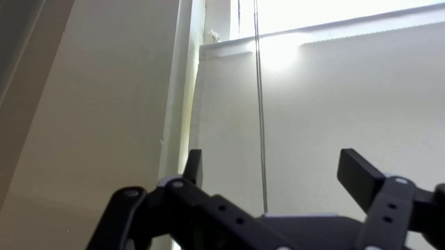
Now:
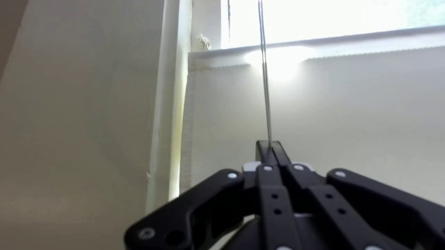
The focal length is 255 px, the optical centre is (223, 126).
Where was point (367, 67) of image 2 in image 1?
[358, 47]
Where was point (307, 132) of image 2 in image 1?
[300, 105]
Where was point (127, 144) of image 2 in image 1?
[145, 118]
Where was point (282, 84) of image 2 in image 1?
[280, 67]
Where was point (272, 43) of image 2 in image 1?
[272, 33]
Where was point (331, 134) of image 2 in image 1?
[322, 107]
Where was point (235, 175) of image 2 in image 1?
on the gripper
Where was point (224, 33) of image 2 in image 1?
[232, 29]
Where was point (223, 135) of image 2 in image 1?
[226, 111]
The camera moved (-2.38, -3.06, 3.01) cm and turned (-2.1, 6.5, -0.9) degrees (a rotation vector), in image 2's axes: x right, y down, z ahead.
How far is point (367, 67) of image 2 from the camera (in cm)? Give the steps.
Same point in image 1: (358, 47)
Lens distortion: small
Without the rotation = (358, 47) rotated by (2.1, -6.5, 0.9) degrees = (325, 43)
Disparity in x = 325 - 367 = -42 px
Pixels from centre = 325 - 223 = 102 px
Depth = (focal length * move right - pixels from centre * move ahead) / disparity = (255 * (-2.38) - 102 * 3.01) / (-42) = (-606.9 - 307.02) / (-42) = -913.92 / (-42) = 21.8 cm
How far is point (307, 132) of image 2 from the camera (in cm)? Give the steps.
Same point in image 1: (300, 105)
Lens distortion: small
Without the rotation = (300, 105) rotated by (2.1, -6.5, 0.9) degrees = (270, 97)
Disparity in x = 270 - 307 = -37 px
Pixels from centre = 270 - 223 = 47 px
Depth = (focal length * move right - pixels from centre * move ahead) / disparity = (255 * (-2.38) - 47 * 3.01) / (-37) = (-606.9 - 141.47) / (-37) = -748.37 / (-37) = 20.2 cm
